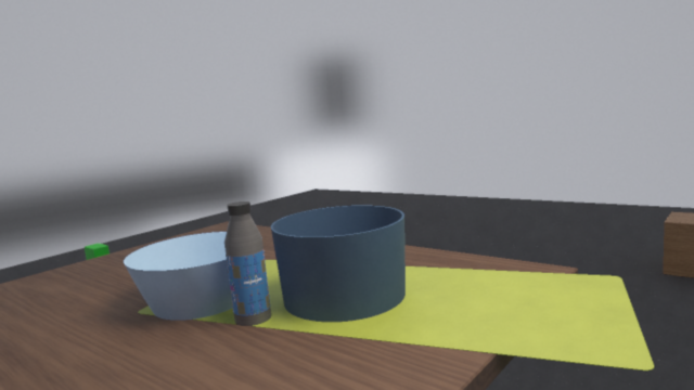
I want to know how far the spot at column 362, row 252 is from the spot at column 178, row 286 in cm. 25.4 cm
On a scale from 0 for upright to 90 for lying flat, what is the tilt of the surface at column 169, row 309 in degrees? 20 deg
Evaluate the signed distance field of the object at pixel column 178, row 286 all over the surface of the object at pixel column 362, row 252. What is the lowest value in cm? 3.2 cm
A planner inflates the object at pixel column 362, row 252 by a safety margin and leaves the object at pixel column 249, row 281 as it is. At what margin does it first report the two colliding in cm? 1.6 cm
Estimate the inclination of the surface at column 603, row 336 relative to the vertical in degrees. 90 deg
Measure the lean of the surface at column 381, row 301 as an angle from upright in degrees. 3 deg
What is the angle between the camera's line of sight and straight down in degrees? 80 deg
